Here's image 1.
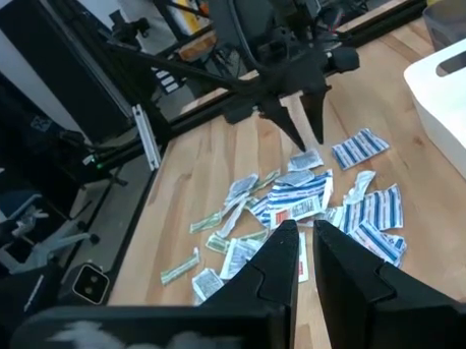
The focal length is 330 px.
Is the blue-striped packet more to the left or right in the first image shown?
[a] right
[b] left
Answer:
[a] right
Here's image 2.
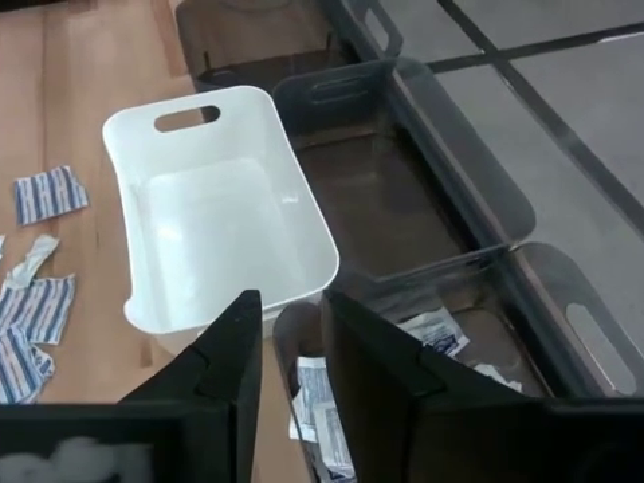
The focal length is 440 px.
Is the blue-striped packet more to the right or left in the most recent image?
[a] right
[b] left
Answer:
[b] left
